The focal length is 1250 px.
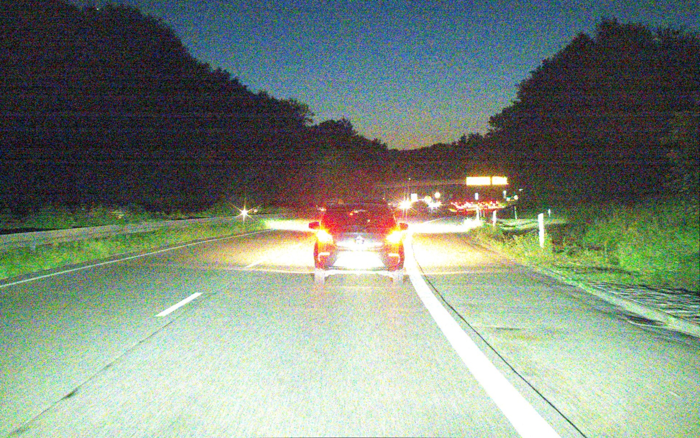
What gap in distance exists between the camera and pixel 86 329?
14.5 metres

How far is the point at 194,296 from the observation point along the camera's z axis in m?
19.4

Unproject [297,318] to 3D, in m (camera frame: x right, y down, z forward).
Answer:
(-0.64, 1.34, 16.15)

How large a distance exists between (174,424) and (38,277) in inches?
618

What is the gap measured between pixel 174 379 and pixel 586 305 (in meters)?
10.1

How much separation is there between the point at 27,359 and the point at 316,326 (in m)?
4.31

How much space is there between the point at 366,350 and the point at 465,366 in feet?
5.57

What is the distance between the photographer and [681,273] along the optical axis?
2466cm

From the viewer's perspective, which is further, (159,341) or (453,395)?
(159,341)

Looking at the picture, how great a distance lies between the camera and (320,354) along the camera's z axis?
12.5 m

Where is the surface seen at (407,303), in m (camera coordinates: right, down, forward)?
(0.90, 1.33, 18.74)

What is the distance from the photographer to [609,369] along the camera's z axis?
1167 centimetres

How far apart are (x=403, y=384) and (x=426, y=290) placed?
36.5 ft

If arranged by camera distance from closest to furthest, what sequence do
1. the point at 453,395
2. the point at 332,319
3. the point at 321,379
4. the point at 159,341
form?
the point at 453,395 → the point at 321,379 → the point at 159,341 → the point at 332,319

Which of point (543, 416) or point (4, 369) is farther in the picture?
point (4, 369)

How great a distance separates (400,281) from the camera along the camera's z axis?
70.5ft

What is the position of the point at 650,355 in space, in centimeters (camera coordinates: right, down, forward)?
(312, 144, 1287)

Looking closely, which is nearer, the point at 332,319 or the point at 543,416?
the point at 543,416

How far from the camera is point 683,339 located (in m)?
14.8

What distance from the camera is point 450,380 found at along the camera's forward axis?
427 inches

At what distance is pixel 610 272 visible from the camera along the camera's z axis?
2631 cm

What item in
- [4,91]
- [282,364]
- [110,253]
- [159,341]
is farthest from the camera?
[4,91]

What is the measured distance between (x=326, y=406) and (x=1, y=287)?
1295 cm
